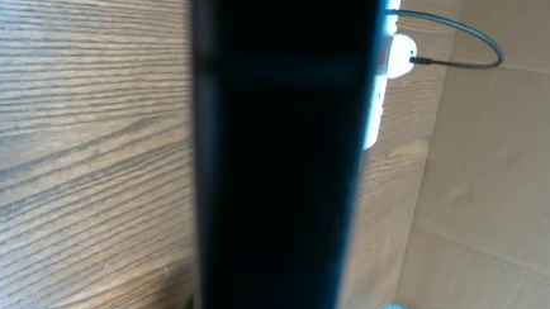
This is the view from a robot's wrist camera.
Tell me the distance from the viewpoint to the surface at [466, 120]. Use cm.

Roughly 89.2 cm.

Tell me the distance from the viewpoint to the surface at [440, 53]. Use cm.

Roughly 81.7 cm.

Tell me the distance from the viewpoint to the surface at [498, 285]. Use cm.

Roughly 92.2 cm.

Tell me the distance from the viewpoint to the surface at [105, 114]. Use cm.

Roughly 25.5 cm.

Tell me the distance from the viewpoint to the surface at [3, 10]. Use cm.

Roughly 19.0 cm.

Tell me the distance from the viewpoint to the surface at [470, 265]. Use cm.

Roughly 94.3 cm.

